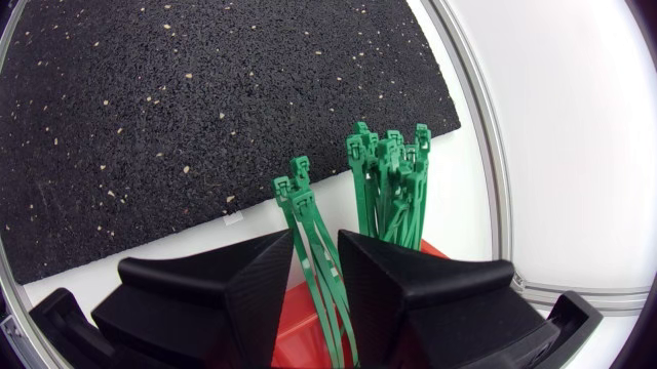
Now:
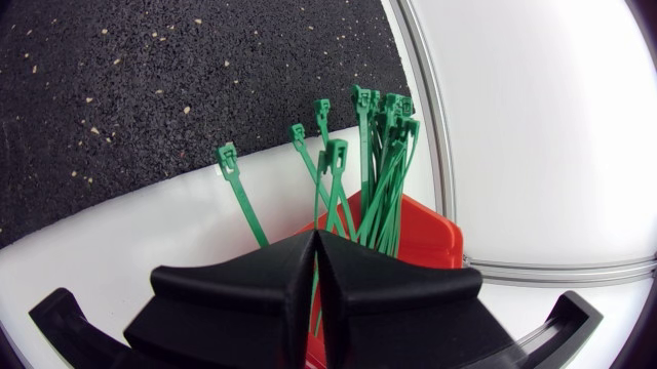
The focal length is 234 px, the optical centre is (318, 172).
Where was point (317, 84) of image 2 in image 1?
[330, 117]
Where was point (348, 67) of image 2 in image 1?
[370, 89]
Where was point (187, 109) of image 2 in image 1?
[186, 168]
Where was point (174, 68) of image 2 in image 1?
[170, 129]
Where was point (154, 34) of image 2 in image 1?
[148, 98]
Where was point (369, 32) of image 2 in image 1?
[395, 42]
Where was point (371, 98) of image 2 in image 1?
[365, 146]
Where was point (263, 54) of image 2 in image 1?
[261, 97]
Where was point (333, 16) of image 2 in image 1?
[346, 33]
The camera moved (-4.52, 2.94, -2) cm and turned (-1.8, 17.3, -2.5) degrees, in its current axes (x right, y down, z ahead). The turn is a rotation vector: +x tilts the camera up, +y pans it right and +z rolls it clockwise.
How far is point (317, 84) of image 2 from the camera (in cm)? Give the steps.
Match in image 1: (330, 117)
Lens distortion: small
Without the rotation = (330, 117) rotated by (1.8, -17.3, 2.5) degrees = (261, 106)
Parallax in x = 261 - 317 = -56 px
Pixels from centre = 261 - 318 = -57 px
Depth = (focal length * move right - pixels from centre * move ahead) / parallax = (234 * (-4.52) - (-57) * (-2)) / (-56) = (-1057.68 - 114) / (-56) = -1171.68 / (-56) = 20.9 cm
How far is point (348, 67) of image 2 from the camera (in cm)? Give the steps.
Match in image 1: (370, 89)
Lens distortion: too large to triangulate
Estimated depth ≈ 24.1 cm
